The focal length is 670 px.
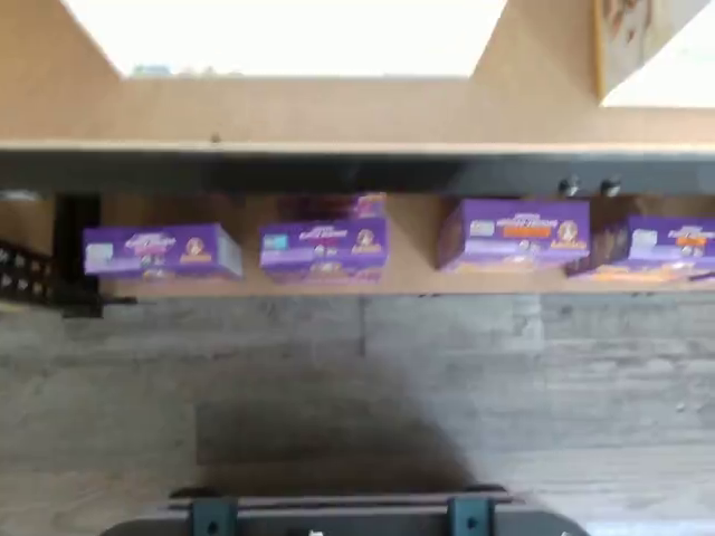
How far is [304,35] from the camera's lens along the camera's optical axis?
23.5 cm

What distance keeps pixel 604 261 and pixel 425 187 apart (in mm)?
543

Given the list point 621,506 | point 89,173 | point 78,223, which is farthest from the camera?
point 621,506

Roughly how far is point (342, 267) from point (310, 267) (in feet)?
0.127

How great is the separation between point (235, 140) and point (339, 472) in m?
0.769

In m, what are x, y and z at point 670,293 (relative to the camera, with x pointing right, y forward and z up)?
(0.450, 1.006, -0.019)

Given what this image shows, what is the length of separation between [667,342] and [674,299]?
0.064 meters

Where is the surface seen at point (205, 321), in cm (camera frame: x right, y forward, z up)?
(-23.7, 98.6, -6.0)

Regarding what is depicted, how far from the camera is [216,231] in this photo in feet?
2.335

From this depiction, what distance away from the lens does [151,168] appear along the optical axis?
0.293m

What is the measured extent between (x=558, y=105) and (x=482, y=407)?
75.3 cm

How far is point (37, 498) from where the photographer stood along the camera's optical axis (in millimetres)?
948

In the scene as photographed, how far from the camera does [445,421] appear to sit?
0.976 metres

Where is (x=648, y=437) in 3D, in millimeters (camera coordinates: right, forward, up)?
(408, 983, -227)

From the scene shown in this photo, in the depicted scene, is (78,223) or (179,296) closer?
(78,223)

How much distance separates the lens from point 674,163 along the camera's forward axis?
0.295 metres

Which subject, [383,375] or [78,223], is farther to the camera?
[383,375]

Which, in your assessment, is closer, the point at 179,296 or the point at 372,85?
the point at 372,85

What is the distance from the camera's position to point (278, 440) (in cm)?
96.7

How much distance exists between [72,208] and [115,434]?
32.8 cm

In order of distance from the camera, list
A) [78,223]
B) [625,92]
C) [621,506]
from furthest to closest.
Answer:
[621,506]
[78,223]
[625,92]

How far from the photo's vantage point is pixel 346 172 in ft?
0.987

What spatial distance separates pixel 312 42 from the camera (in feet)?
0.794
